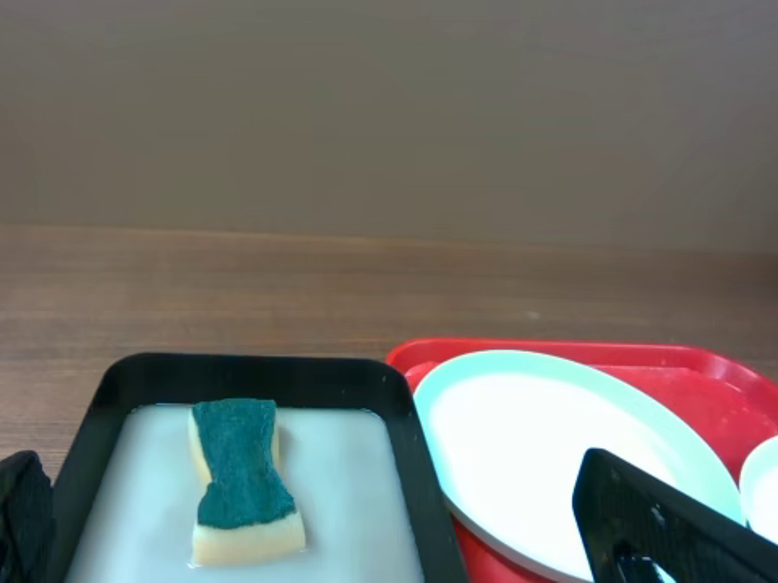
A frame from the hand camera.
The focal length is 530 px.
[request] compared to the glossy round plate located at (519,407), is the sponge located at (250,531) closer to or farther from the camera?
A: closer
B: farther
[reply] A: closer
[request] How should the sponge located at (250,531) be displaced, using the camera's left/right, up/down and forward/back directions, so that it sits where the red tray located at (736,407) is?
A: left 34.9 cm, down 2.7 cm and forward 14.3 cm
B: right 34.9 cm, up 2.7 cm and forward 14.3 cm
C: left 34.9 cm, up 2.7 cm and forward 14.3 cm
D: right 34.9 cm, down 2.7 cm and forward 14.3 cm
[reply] B: right 34.9 cm, up 2.7 cm and forward 14.3 cm
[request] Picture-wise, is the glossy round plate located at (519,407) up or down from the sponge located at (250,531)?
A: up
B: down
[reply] A: up
